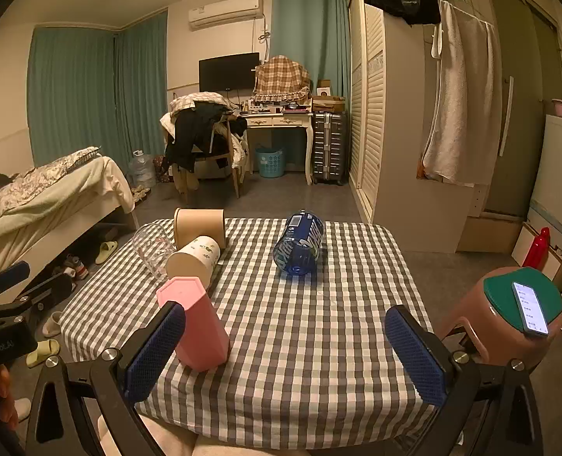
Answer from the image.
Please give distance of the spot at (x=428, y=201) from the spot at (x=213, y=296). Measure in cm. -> Roughly 121.2 centimetres
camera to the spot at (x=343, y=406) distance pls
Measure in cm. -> Roughly 18.3 centimetres
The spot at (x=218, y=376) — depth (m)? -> Roughly 0.218 metres
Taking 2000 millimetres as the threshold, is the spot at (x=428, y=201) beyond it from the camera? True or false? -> False
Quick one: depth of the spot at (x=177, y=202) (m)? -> Roughly 2.073 metres
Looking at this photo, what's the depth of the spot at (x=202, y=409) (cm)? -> Roughly 19.5 centimetres
